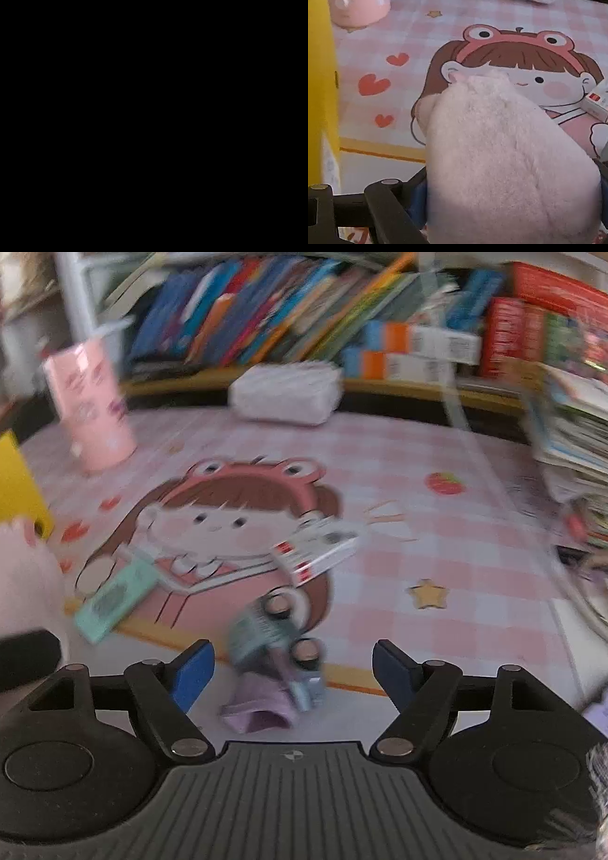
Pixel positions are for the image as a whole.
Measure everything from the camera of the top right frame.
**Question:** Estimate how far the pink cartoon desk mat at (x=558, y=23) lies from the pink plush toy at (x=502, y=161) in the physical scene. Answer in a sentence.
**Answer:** The estimated distance from the pink cartoon desk mat at (x=558, y=23) to the pink plush toy at (x=502, y=161) is 364 millimetres.

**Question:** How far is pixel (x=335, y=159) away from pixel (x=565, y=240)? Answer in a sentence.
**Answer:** Pixel (x=335, y=159) and pixel (x=565, y=240) are 185 millimetres apart.

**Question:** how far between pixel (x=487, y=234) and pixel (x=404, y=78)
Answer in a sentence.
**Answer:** As the crow flies, pixel (x=487, y=234) to pixel (x=404, y=78) is 242 millimetres.

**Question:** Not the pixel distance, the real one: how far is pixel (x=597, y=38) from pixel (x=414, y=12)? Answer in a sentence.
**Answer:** In the real scene, pixel (x=597, y=38) and pixel (x=414, y=12) are separated by 251 millimetres, point to point.

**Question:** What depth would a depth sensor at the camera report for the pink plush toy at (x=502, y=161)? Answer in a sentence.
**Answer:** The pink plush toy at (x=502, y=161) lies at roughly 114 millimetres from the camera.

